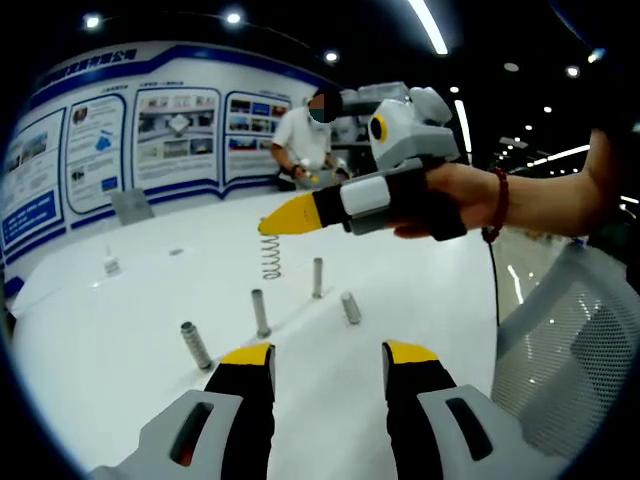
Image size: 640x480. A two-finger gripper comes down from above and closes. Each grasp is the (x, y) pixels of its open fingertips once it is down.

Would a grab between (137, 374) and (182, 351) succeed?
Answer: No

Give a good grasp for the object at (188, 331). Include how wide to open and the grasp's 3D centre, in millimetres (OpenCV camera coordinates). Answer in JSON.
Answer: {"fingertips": [[180, 357], [214, 342]], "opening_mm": 38, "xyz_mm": [-116, 97, 152]}

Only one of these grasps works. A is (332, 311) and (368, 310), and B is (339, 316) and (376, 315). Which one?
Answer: A

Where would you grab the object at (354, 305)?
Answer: [[334, 307], [362, 305]]

